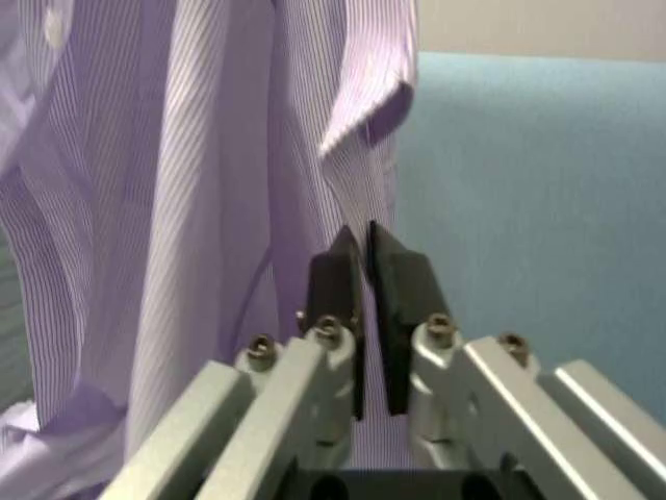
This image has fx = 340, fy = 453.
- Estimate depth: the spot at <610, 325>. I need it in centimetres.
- Estimated at 39.2 centimetres.
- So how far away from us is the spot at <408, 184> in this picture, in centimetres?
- About 47.1 centimetres from the camera.
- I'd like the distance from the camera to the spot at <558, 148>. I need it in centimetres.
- 39.2 centimetres, roughly.
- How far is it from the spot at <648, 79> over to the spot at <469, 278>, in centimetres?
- Approximately 25.2 centimetres.
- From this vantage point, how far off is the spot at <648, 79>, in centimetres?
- 37.3 centimetres from the camera.
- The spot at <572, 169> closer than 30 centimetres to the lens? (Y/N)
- N
